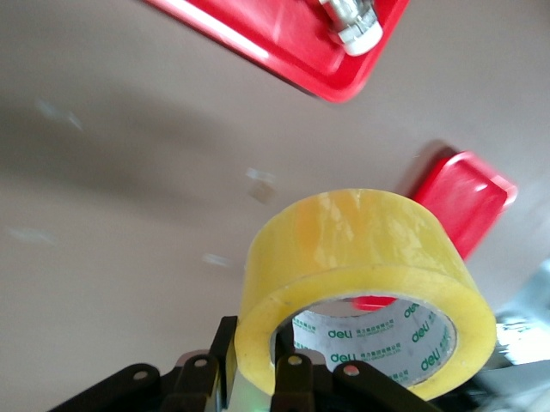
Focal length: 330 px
Q1. How far do you reckon the tape at pixel (369, 250) is from the spot at (164, 388), in centimeters? Digits only.
A1. 8.5

Q2. Report the depth value at the tape at pixel (369, 250). Give it in centimeters. Digits only.
A2. 11.8

Q3. Check which of the spot at (164, 388) and the spot at (485, 240) is farther from the camera.
A3. spot at (485, 240)

Q4. For this image, determine the depth of the spot at (197, 280). Give it in centimeters. Digits only.
A4. 45.1

Q5. ok so the spot at (254, 269) and the spot at (182, 308), which one is further away from the camera in this shot
A5. spot at (182, 308)

